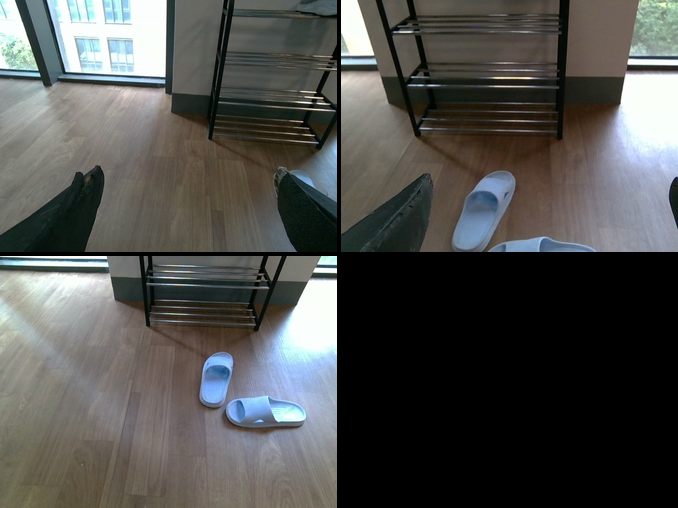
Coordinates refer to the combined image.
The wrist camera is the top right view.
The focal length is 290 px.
Between the surface at (653, 58) and the surface at (460, 221), which is at greater depth?
(a) the surface at (460, 221)
(b) the surface at (653, 58)
(b)
Where along the depth axis is the surface at (378, 240), counting from the camera?
(a) 23.0 centimetres
(b) 7.1 centimetres
(c) 12.8 centimetres
(d) 41.6 centimetres
(b)
What is the distance between the surface at (460, 221) and the surface at (501, 127), measured point to point?
(a) 41.9 centimetres
(b) 84.4 centimetres
(a)
If you measured straight from the surface at (653, 58) to the surface at (605, 130) with a ruler, what would you get?
(a) 46.7 centimetres
(b) 69.4 centimetres
(c) 103.1 centimetres
(d) 31.4 centimetres
(b)
Is the surface at (555, 103) less than 300 centimetres away from where the picture was taken?
(a) Yes
(b) No
(a)
How far away from the viewer does the surface at (632, 85) sit?
(a) 272.7 centimetres
(b) 126.4 centimetres
(b)
Please compute the straight-line distance between the surface at (378, 240) and the surface at (632, 85).
(a) 134.9 centimetres
(b) 197.4 centimetres
(a)
Compute the depth of the surface at (605, 130) in camera coordinates.
(a) 99.0 centimetres
(b) 56.2 centimetres
(a)
